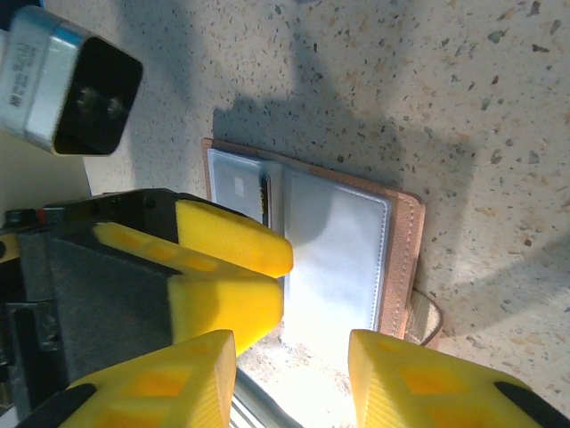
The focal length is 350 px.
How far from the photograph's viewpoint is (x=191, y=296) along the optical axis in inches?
3.70

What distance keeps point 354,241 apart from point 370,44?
7.6cm

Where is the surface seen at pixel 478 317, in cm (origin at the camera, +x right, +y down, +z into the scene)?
(6.9, 3.6, 12.3)

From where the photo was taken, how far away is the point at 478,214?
0.114 m

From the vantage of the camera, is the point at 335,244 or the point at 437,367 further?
the point at 335,244

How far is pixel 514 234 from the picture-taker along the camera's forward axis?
0.353 ft

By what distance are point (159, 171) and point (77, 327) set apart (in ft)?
0.798

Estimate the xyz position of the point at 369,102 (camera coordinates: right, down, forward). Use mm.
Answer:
(32, -45, 135)

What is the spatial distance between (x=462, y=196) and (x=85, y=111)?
0.136 m

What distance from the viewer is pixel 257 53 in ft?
0.578

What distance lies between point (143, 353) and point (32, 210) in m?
0.075

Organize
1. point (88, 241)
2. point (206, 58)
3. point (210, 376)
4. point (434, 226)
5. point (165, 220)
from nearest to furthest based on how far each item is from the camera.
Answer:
point (210, 376) → point (88, 241) → point (434, 226) → point (165, 220) → point (206, 58)

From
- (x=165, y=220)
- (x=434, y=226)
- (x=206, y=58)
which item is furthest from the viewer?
(x=206, y=58)

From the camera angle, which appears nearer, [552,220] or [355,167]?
[552,220]

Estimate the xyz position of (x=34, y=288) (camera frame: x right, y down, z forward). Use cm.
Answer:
(-7.4, 2.1, 10.2)

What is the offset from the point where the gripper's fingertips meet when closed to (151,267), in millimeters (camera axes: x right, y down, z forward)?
(-38, -21, 1)

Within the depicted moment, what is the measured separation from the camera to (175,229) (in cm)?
17.0

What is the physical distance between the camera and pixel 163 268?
3.76 inches

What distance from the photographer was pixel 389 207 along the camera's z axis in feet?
0.426

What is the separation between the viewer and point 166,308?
0.093 m

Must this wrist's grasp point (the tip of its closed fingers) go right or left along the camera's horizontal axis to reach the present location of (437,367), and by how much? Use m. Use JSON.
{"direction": "right", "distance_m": 0.029}

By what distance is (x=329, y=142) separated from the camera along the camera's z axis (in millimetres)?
156

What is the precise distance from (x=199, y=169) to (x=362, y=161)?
150mm

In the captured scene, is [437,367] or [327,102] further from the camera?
[327,102]

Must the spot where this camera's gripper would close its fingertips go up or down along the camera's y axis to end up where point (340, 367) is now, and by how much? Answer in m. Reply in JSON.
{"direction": "down", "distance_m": 0.047}

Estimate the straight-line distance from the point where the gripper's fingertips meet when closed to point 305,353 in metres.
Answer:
0.131

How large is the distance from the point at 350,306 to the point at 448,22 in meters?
0.114
